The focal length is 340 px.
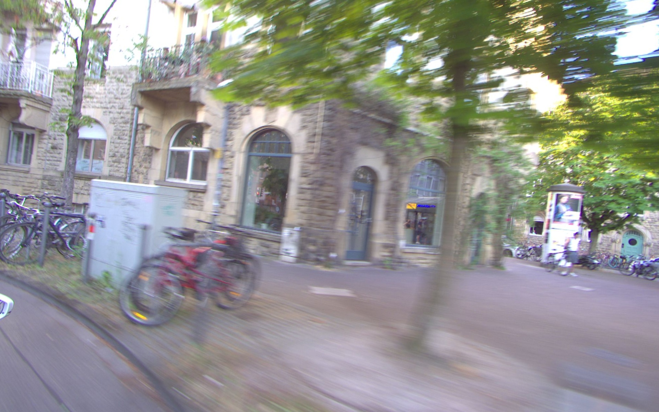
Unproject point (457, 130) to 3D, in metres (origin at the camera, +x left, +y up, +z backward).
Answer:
(-1.24, 0.80, -3.32)

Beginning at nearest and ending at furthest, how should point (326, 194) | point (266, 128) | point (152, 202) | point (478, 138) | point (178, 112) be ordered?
point (478, 138) → point (152, 202) → point (326, 194) → point (266, 128) → point (178, 112)

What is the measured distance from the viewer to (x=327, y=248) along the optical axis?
28.4ft

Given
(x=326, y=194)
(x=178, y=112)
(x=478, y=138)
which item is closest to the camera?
(x=478, y=138)

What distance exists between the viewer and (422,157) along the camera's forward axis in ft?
34.9

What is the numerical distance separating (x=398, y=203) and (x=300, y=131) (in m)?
3.54

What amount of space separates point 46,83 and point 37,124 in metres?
1.63

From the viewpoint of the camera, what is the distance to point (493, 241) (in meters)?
13.0

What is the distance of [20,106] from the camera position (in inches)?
496

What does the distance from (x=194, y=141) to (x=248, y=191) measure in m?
5.69

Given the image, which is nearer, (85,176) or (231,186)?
(231,186)

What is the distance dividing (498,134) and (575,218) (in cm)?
1660

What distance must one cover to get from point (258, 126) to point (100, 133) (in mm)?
7358

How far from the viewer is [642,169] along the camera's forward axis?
4017mm

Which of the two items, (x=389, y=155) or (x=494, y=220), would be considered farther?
(x=494, y=220)

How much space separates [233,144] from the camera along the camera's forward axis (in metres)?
9.97

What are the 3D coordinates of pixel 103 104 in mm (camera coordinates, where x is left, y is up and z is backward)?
(8363, 3918, -12463)

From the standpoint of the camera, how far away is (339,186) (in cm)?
875

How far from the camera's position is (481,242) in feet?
35.9

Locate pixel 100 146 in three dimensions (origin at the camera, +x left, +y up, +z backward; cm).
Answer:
(1017, 292, -1493)

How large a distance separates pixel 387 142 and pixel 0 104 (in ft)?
52.3

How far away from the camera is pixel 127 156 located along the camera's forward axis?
480 inches

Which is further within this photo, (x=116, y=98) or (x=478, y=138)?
(x=116, y=98)
